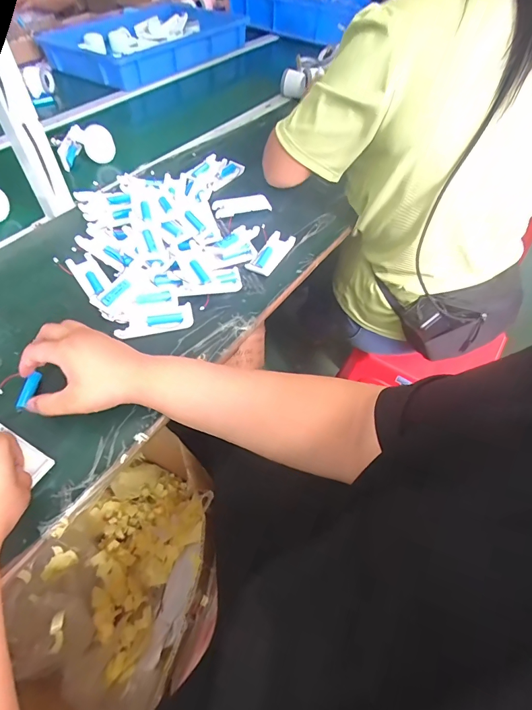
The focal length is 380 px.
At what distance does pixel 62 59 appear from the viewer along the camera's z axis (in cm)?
105.3

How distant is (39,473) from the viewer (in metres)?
0.399

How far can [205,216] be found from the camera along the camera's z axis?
2.025ft

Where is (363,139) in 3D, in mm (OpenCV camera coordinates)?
(147, -327, 569)

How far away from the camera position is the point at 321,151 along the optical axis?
585mm

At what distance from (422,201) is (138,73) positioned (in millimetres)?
913

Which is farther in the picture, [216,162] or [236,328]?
[216,162]

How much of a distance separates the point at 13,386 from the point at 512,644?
502 millimetres

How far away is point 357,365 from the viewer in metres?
0.878

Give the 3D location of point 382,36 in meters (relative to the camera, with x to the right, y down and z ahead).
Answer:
(0.147, -0.403, 0.474)

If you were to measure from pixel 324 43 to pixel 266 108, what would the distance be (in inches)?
24.70

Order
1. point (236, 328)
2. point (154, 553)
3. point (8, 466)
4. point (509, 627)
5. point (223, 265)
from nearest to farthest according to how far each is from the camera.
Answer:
point (509, 627), point (8, 466), point (236, 328), point (223, 265), point (154, 553)

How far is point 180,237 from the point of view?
22.92 inches

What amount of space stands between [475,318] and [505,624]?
583mm

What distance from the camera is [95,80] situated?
1040 mm

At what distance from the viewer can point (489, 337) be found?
73.3cm

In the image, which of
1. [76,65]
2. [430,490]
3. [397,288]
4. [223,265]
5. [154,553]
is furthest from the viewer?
[76,65]

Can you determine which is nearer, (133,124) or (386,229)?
(386,229)

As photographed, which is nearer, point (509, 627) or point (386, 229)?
point (509, 627)

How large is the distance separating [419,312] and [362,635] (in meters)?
0.519

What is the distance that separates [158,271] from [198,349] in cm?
14.5

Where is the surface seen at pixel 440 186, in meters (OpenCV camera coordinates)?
(0.240, -0.232, 0.516)

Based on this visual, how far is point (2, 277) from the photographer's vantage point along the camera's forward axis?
561mm
